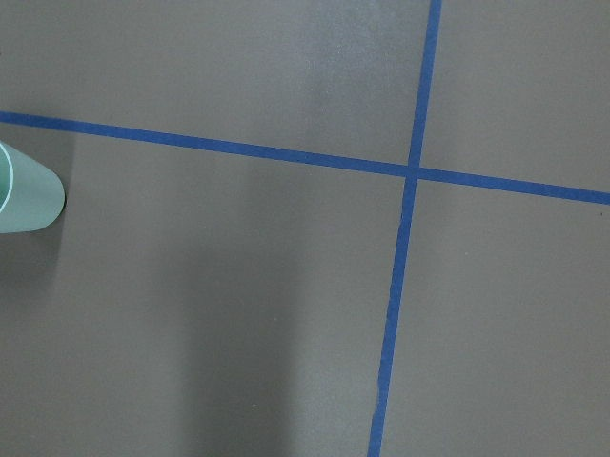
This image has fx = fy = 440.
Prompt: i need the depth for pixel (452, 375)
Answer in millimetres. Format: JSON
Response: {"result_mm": 368}

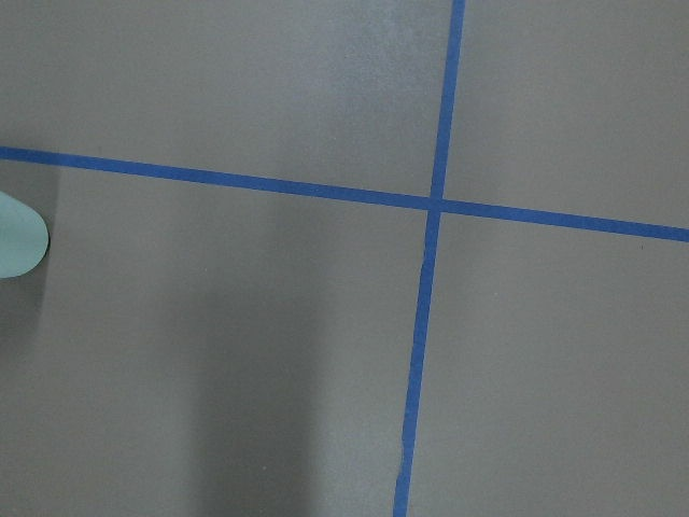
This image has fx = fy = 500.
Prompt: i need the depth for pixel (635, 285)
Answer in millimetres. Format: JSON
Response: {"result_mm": 381}

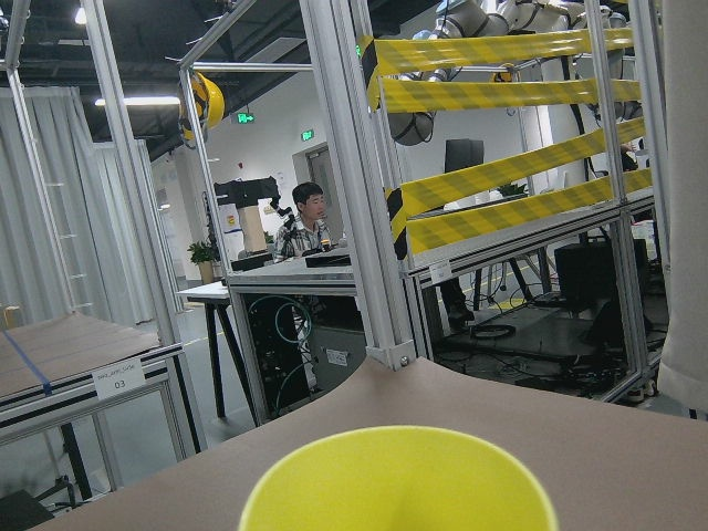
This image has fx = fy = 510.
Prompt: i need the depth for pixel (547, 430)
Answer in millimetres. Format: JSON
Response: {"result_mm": 315}

